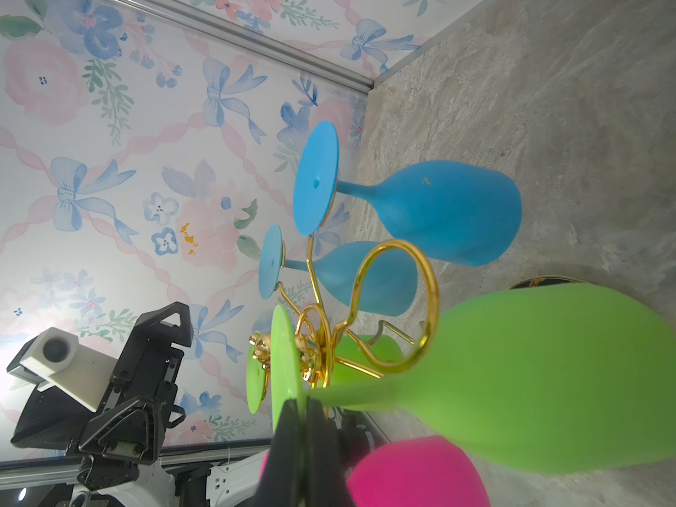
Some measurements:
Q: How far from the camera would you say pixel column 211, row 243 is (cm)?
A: About 67.2 centimeters from the camera.
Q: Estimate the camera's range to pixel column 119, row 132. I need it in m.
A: Estimated at 0.561 meters.
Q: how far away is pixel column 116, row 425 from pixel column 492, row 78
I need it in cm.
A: Estimated: 60.5 centimeters.
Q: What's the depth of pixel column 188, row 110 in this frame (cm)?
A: Around 61.9 centimeters.
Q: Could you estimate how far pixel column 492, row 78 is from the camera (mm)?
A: The camera is 453 millimeters from pixel column 492, row 78.
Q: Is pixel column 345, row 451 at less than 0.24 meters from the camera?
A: no
